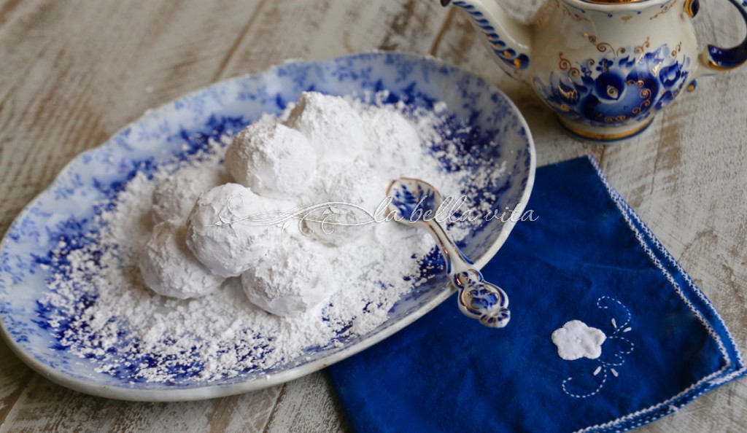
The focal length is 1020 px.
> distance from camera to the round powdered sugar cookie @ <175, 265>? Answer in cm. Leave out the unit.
46.3
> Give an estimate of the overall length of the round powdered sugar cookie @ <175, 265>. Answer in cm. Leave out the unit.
3.6
